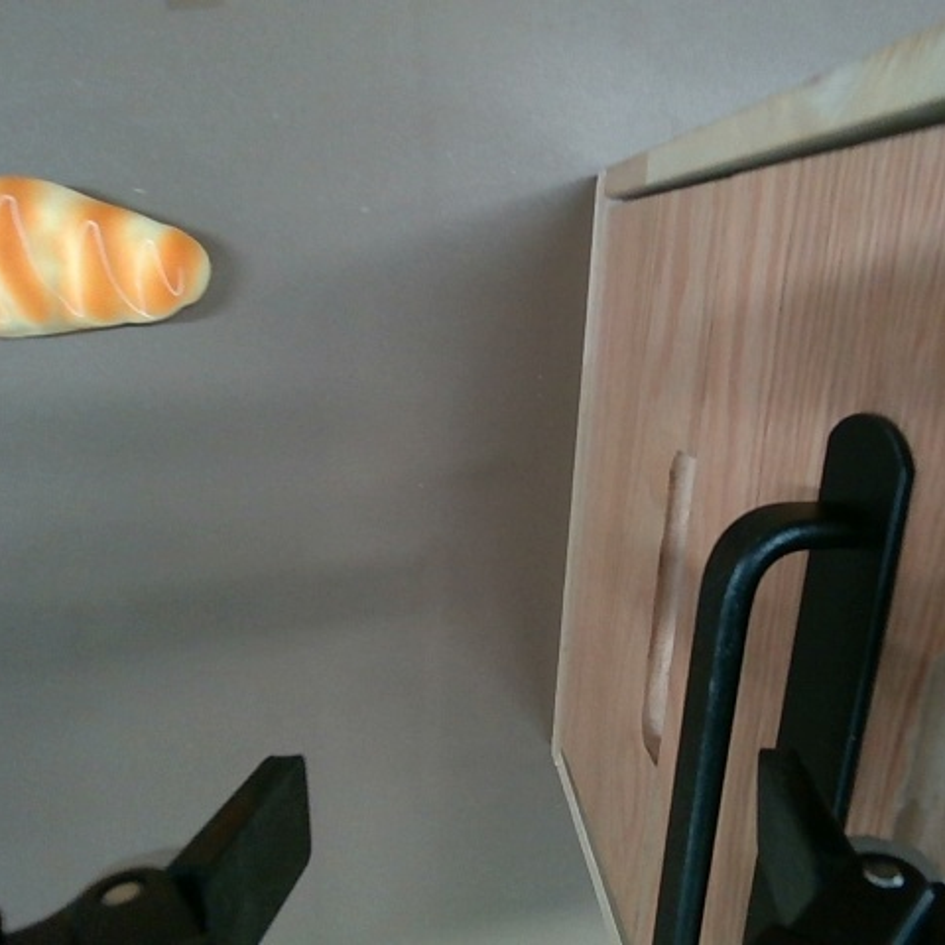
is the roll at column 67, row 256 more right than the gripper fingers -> no
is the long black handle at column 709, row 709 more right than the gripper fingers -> yes
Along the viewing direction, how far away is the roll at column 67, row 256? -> It's roughly 310 millimetres from the lens.
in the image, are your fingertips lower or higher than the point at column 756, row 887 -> In the image, the fingertips appear higher than the point at column 756, row 887.
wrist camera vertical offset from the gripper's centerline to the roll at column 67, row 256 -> 119 millimetres up in the wrist view.
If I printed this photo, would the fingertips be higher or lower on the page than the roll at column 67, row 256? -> In the photo, the fingertips appear lower than the roll at column 67, row 256.
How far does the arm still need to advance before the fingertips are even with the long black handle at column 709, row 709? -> 15 millimetres ahead.
